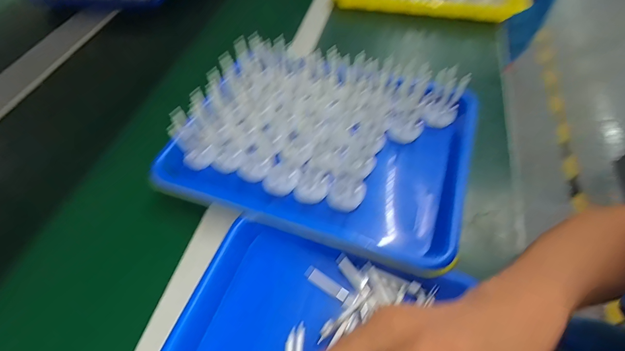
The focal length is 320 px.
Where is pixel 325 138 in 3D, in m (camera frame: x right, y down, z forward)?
(0.015, -0.044, 0.374)

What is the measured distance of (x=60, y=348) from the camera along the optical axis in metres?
0.552

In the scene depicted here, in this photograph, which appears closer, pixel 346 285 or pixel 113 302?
pixel 346 285

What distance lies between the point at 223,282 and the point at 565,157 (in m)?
1.260

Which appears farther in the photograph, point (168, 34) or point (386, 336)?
point (168, 34)

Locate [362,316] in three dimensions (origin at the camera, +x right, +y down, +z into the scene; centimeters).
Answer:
(4.4, 12.4, 27.7)

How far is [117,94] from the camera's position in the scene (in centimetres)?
66.7

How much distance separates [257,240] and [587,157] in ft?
4.309

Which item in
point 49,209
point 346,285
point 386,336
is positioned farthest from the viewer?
point 49,209

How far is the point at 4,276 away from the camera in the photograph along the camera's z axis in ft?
1.791

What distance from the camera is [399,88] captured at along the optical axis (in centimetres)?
37.9

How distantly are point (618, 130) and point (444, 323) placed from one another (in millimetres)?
1569

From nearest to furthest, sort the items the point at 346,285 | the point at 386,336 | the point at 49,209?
1. the point at 386,336
2. the point at 346,285
3. the point at 49,209

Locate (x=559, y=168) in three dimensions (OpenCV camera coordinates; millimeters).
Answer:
(859, -26, 1100)

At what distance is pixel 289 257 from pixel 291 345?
7.7 centimetres

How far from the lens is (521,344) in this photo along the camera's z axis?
6.65 inches

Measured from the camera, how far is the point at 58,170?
630mm

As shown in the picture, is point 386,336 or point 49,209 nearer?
point 386,336

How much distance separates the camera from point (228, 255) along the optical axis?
0.302 m

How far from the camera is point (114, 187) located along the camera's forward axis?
68.6 cm

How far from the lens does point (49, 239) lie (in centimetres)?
61.2

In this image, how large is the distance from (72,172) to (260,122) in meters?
0.511

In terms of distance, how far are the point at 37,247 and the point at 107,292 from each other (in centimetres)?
15.2
